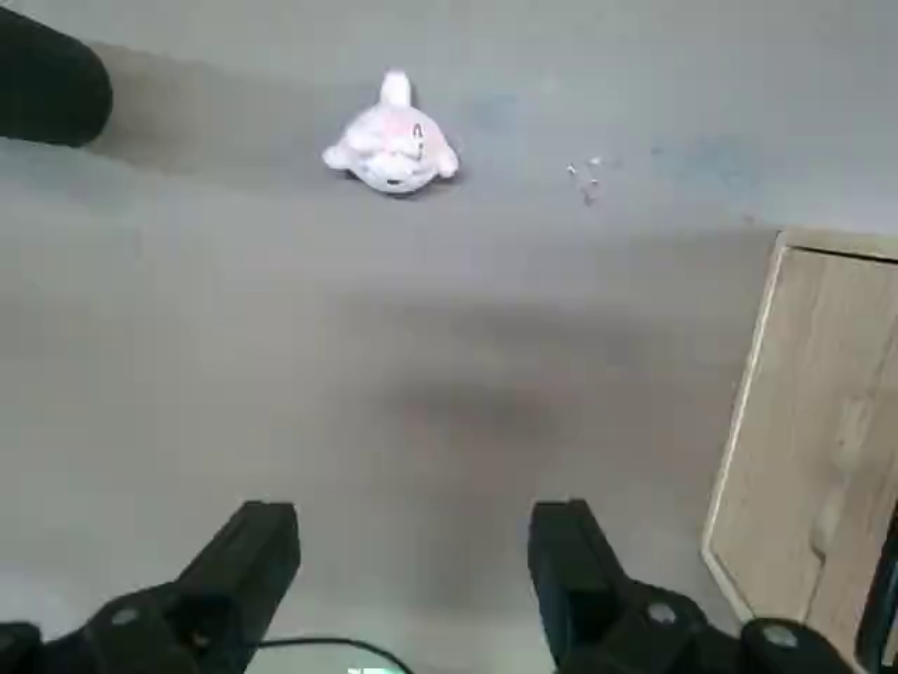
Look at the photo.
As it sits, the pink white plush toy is 7.0 cm tall.
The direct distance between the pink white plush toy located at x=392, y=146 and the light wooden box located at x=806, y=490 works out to 41.6 cm.
